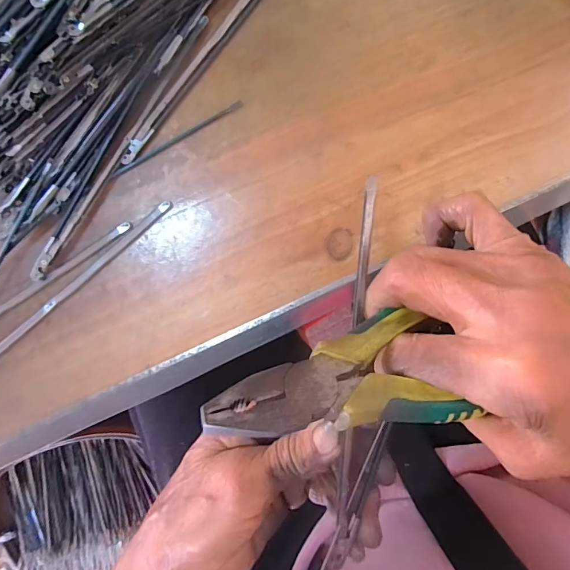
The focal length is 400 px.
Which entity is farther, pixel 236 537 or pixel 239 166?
pixel 239 166

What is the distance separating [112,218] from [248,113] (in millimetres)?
109

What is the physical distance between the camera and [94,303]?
0.853 feet

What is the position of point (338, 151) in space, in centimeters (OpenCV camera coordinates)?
(3.5, -8.8, 25.0)

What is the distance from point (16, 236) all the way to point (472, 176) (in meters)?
0.284

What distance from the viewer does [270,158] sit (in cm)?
25.4

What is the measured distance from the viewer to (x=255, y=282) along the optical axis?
0.260m

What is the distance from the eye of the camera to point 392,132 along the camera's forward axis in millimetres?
247

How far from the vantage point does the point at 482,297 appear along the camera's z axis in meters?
0.142

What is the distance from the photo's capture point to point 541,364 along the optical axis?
124 mm

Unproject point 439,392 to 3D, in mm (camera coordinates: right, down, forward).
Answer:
(58, 39, 150)

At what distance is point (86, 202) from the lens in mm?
252

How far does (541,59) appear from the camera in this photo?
0.792 ft

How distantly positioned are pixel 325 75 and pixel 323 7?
1.70 inches

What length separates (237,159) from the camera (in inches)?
10.06

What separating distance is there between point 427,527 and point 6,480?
0.802m

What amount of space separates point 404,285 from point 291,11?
203 mm

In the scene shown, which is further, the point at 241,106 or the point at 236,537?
the point at 241,106

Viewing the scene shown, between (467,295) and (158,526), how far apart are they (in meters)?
0.179

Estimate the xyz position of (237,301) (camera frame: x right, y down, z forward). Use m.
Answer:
(-0.029, 0.009, 0.260)
